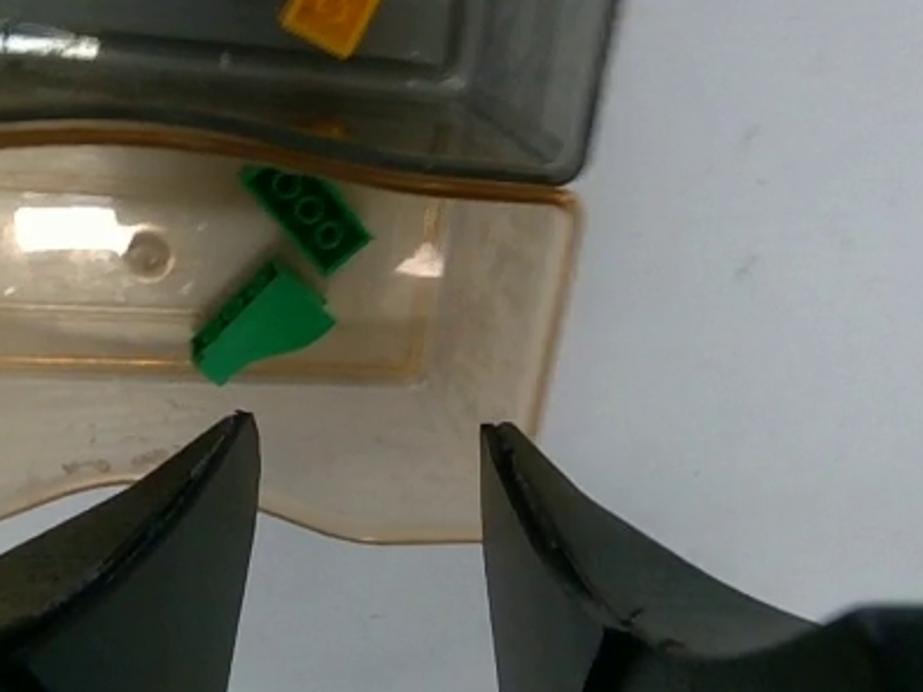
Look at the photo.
Want the green lego brick near (278,313) closer to the image centre? Push it from which side, right or left?
left
Suppose two grippers wait at opposite side edges of the image. Which one, right or left, has the longer reach to the green lego brick near (278,313)?
right
